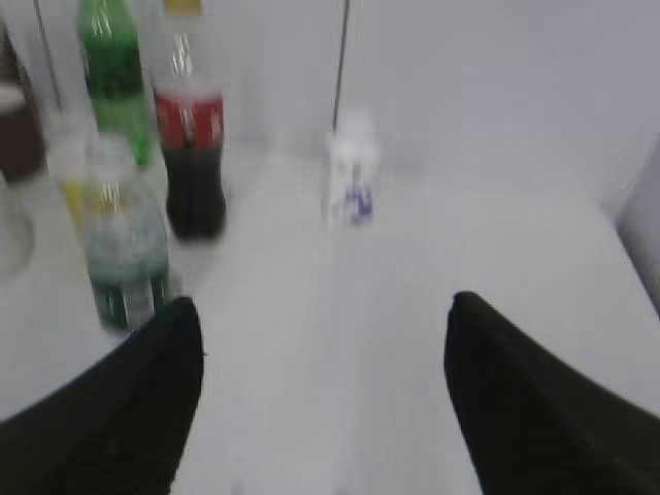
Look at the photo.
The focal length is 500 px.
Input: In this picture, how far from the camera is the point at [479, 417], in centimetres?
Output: 10.1 centimetres
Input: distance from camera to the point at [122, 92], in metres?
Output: 0.552 metres
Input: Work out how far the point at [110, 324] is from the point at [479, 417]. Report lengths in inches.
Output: 13.5 inches
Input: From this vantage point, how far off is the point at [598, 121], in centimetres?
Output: 61.1 centimetres
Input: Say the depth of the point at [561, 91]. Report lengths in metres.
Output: 0.596 metres
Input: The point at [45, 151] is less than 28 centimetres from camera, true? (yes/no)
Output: no
